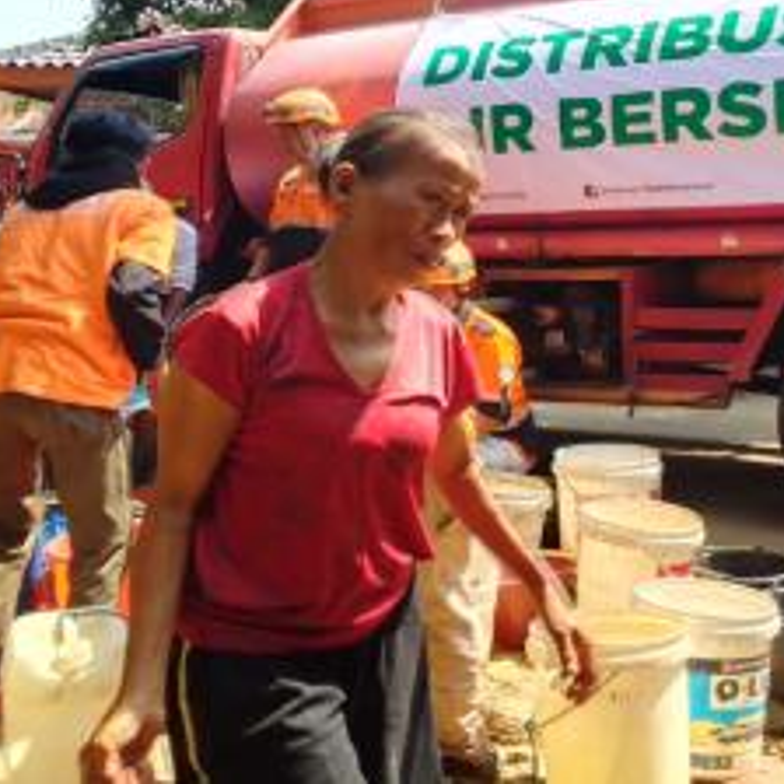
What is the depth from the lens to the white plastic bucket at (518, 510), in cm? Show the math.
Edge pixels: (532, 475), (532, 549)
Real size across the view ≈ 21.7 cm
Size in pixels = 549 - 475 = 74 px
Focal length ≈ 1340 px
Depth = focal length × real size / size in pixels = 1340 × 21.7 / 74 = 392.9 cm
